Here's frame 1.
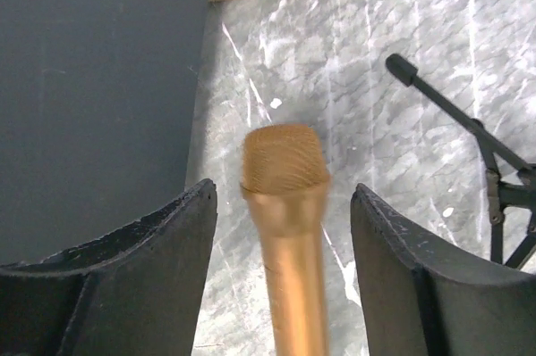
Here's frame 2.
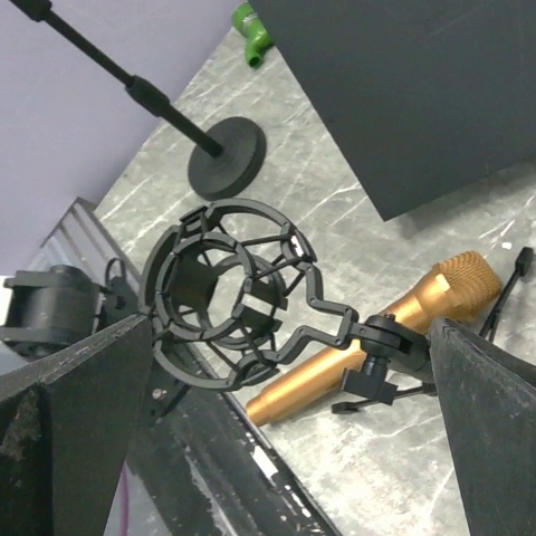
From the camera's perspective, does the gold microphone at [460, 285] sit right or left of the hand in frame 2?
right
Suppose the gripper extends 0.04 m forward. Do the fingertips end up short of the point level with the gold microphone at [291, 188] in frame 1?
no
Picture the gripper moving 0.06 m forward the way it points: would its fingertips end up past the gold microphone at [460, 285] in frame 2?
no
